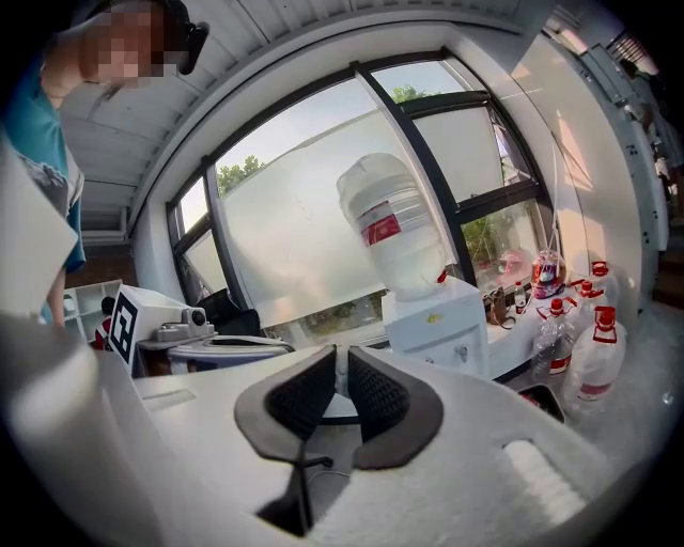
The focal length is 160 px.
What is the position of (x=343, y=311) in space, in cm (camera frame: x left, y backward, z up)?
(-1.8, -120.1, -30.9)

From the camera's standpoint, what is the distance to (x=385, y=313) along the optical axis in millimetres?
502

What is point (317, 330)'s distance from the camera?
4.253 feet

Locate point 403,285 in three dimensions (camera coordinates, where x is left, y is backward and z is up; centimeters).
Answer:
(-18.7, -46.5, -4.5)

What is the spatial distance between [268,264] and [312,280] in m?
0.392

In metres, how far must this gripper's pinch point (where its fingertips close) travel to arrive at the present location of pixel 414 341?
0.406

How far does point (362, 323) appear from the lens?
119.1cm

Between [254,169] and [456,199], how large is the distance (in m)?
1.564

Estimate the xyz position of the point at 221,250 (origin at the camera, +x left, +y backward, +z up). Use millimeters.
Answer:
(1027, -1200, 175)

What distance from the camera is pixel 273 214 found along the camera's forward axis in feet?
3.754

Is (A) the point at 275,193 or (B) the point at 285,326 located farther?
(B) the point at 285,326

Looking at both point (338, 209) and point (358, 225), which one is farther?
point (338, 209)

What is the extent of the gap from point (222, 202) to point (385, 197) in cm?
155.3

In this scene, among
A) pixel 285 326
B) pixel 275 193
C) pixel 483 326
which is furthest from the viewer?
pixel 285 326

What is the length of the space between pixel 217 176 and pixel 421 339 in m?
2.027

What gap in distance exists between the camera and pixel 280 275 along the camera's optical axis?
3.948 ft

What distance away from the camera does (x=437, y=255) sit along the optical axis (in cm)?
42.0

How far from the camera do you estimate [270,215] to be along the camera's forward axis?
115.1 cm

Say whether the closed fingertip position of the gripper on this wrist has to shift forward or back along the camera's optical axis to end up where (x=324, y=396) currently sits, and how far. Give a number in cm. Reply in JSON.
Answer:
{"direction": "back", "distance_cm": 2.3}

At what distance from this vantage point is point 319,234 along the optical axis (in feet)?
3.560

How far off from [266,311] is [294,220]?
79.7 centimetres

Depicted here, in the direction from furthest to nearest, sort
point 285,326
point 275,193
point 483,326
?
point 285,326 → point 275,193 → point 483,326

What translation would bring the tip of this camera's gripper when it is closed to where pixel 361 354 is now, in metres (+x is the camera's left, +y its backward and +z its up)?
(-0.019, 0.016, 0.003)

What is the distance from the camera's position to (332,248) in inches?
42.50

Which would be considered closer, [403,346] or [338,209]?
[403,346]

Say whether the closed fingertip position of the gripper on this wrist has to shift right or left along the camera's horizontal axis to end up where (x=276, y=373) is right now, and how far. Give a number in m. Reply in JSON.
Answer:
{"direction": "left", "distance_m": 0.021}

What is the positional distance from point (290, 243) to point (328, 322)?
0.683 m
